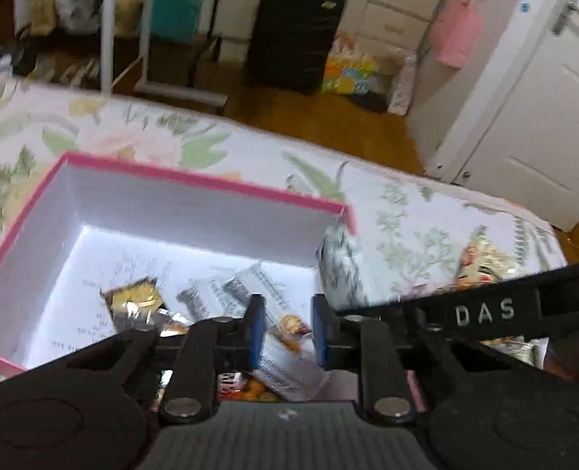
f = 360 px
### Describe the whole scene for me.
A black gripper is over a table with a floral covering, holding a small pale item near the edge of an open white container with a pink rim. Several shiny packets lie inside the container, and more items sit on the table to the right. A brown floor and some furniture are blurred in the background.

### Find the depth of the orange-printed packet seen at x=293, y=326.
Depth: 32.5 cm.

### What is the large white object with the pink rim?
It is an open bin, with packets inside it.

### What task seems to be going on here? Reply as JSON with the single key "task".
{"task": "moving packets into or out of a container with a gripper"}

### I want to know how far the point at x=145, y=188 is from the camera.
Maybe 32.0 cm.

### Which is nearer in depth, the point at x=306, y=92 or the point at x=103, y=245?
The point at x=103, y=245 is in front.

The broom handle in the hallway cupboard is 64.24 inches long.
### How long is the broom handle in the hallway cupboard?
The broom handle is 64.24 inches long.

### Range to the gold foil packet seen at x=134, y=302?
Close to 31.2 cm.

